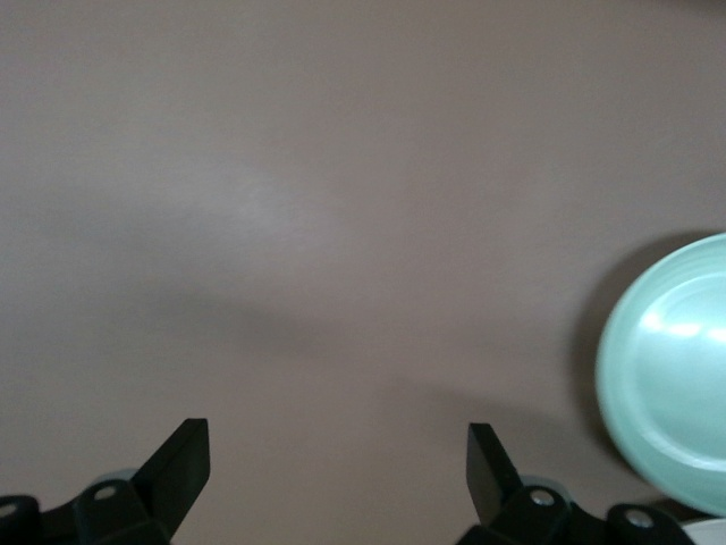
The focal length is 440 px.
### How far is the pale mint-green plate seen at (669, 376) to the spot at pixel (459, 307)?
around 16.1 centimetres

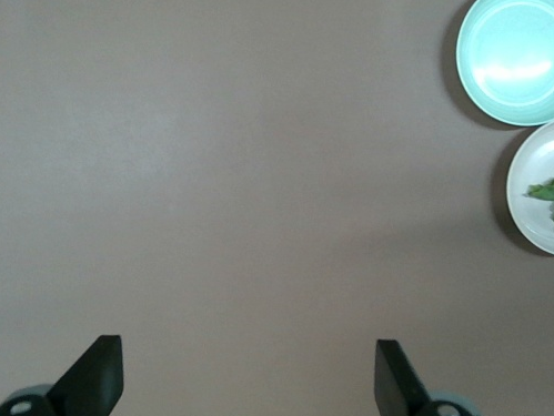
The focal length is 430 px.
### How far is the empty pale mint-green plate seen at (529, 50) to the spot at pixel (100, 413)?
around 66.7 centimetres

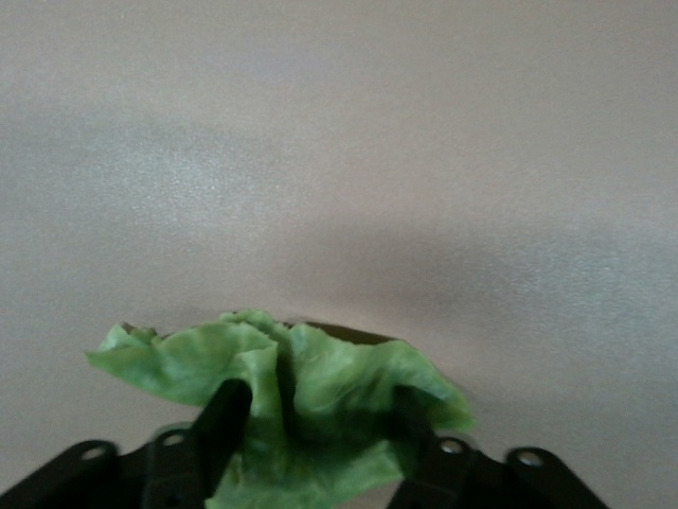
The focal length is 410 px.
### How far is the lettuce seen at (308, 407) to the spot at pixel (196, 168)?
around 9.3 centimetres

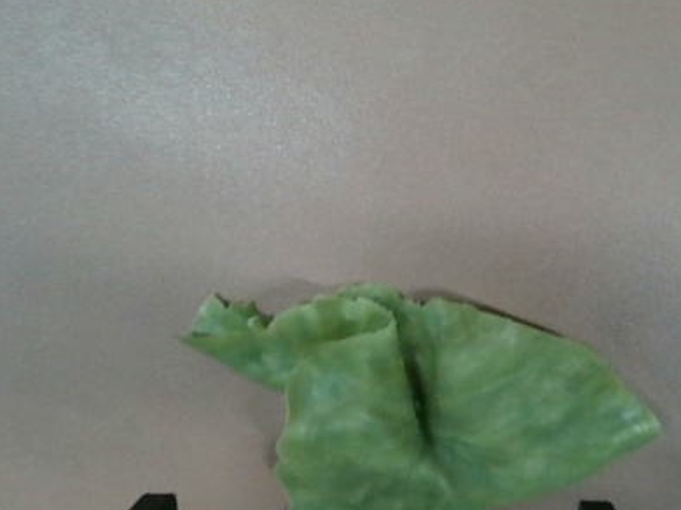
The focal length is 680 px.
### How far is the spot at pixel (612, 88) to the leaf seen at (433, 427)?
around 11.6 centimetres

